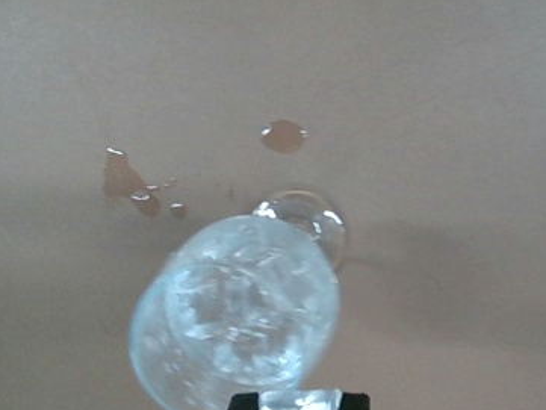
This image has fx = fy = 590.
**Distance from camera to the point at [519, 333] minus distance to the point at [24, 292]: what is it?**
Roughly -6.6 centimetres.

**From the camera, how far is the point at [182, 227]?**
41.4 centimetres from the camera.

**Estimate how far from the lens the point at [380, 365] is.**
It's roughly 40.0 centimetres from the lens.

